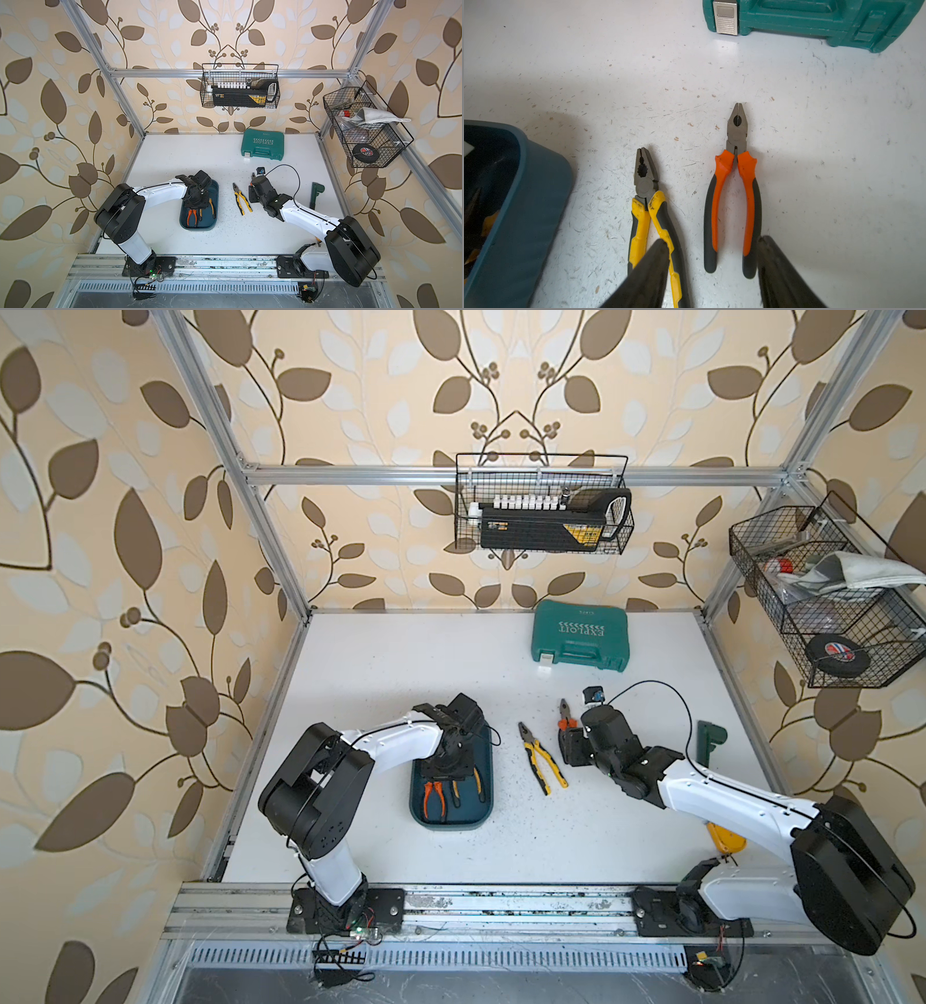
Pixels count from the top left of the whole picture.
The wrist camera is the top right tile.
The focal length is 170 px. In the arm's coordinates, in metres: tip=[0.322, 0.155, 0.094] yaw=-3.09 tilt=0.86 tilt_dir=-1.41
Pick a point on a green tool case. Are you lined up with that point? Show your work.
Green tool case: pixel (819, 21)
Going straight down, the gripper lands at: (725, 240)
Gap right in the picture ≈ 0.120 m
Gap up in the picture ≈ 0.224 m
Picture right, in the arm's axes = (cos(yaw), sin(yaw)) = (cos(-3.09), sin(-3.09)) = (-0.999, -0.052)
Picture up, in the arm's axes = (-sin(yaw), cos(yaw)) = (0.052, -0.999)
Move = gap right × picture right + gap up × picture up = 0.120 × (-0.999, -0.052) + 0.224 × (0.052, -0.999) = (-0.108, -0.230) m
New position = tip + move = (0.322, 0.155) + (-0.108, -0.230) = (0.214, -0.075) m
Length of the move = √((-0.108)² + (-0.230)²) = 0.254 m
Lined up (within 0.02 m)? 0.254 ≥ 0.02, so no
